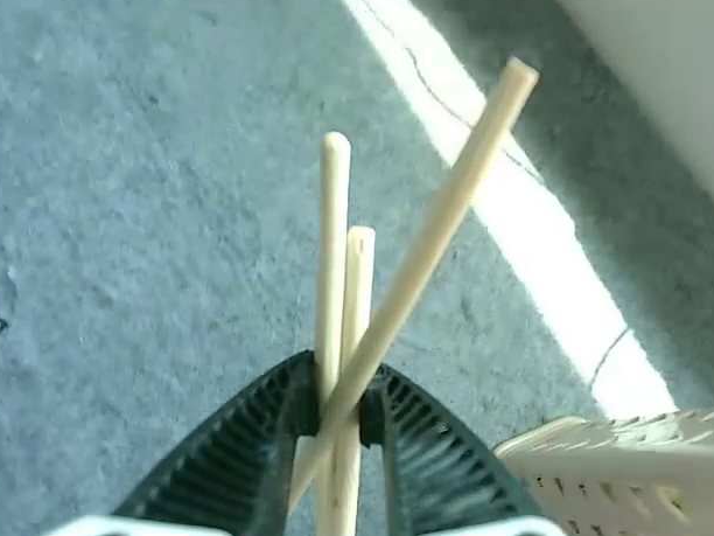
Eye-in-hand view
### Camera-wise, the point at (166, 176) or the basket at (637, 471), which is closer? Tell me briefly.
Looks like the basket at (637, 471).

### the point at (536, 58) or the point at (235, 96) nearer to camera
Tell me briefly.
The point at (235, 96) is in front.

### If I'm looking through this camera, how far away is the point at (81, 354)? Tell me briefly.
Approximately 24.9 cm.

